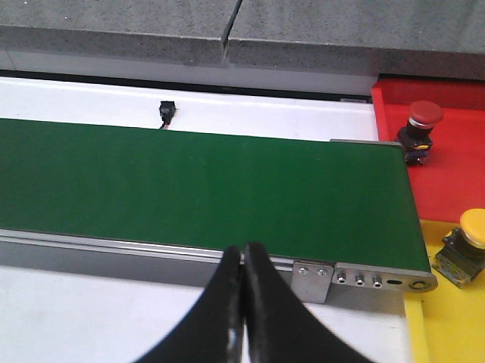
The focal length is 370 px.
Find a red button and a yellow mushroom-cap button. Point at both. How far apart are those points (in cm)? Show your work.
Red button: pixel (427, 113), depth ≈ 42.3 cm
Yellow mushroom-cap button: pixel (472, 221), depth ≈ 32.3 cm
Difference across the image ≈ 10.9 cm
Depth difference = 42.3 - 32.3 = 10.0 cm
Straight-line distance = √(difference across the image² + depth difference²) = √(10.9² + 10.0²) = 14.8 cm
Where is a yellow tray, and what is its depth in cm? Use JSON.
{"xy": [447, 315], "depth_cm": 34.2}
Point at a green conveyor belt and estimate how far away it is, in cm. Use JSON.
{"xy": [334, 202], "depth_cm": 34.9}
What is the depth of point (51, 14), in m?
0.578
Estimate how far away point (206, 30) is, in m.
0.531
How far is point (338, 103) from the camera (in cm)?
56.7
